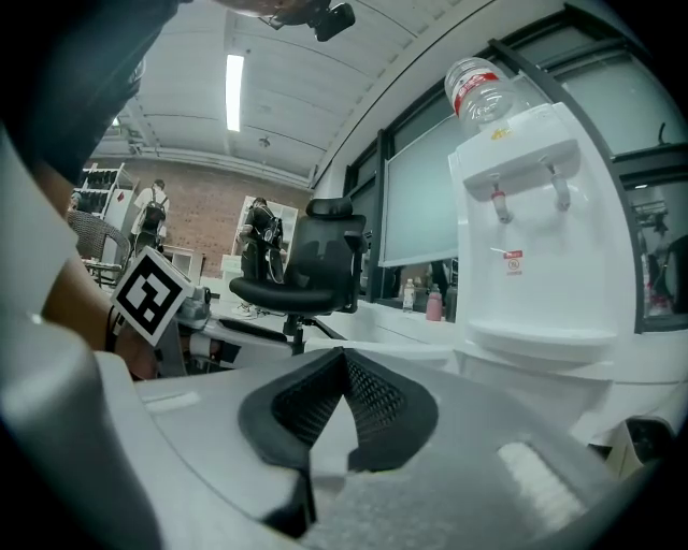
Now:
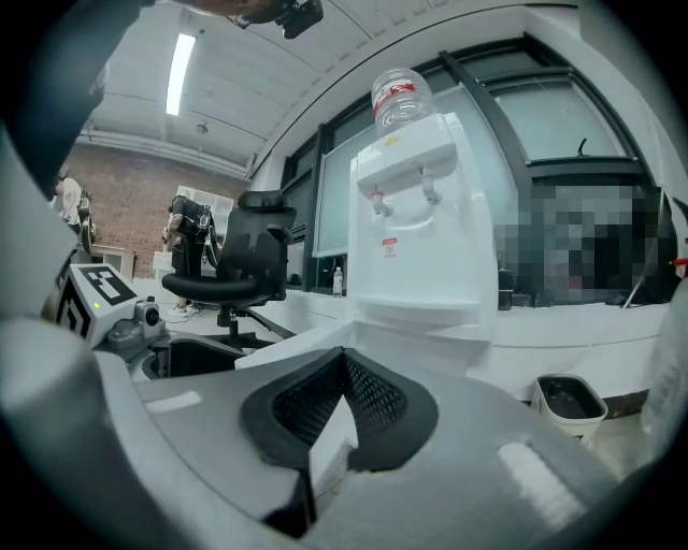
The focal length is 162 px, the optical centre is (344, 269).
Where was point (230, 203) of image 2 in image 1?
[294, 212]
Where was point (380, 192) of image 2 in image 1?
[502, 193]
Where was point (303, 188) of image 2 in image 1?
[367, 195]
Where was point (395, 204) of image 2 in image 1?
[514, 208]
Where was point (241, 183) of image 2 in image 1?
[304, 193]
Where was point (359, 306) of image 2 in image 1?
[474, 337]
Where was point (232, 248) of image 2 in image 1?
[300, 255]
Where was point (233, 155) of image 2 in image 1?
[295, 167]
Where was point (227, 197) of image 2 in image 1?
[291, 206]
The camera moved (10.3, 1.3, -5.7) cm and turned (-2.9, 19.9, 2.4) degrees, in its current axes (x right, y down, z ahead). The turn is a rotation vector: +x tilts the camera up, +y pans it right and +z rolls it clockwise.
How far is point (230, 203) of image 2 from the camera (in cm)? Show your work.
In image 1: (294, 212)
Lens distortion: too large to triangulate
Depth ≈ 241.5 cm
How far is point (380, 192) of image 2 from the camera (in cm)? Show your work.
In image 1: (502, 193)
Lens distortion: too large to triangulate
Depth ≈ 31.6 cm
